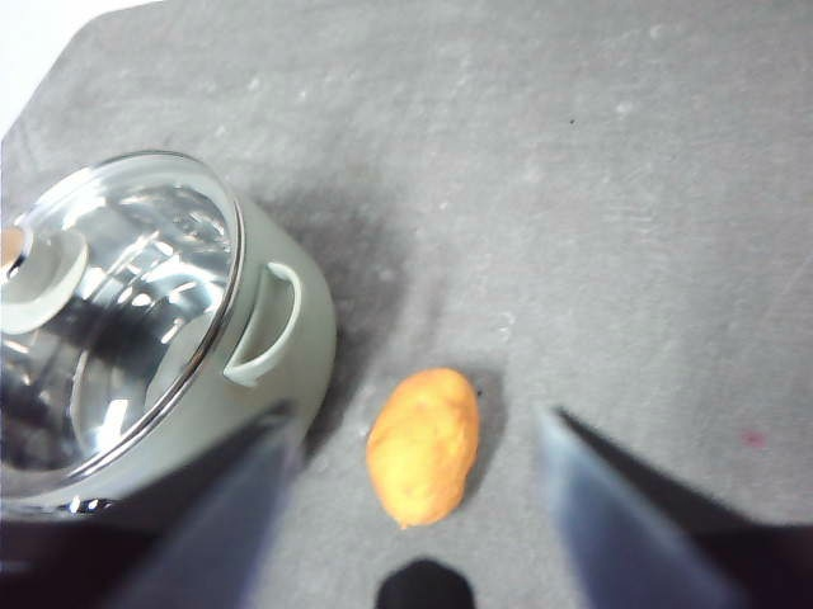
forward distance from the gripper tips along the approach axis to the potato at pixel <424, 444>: 6.3in
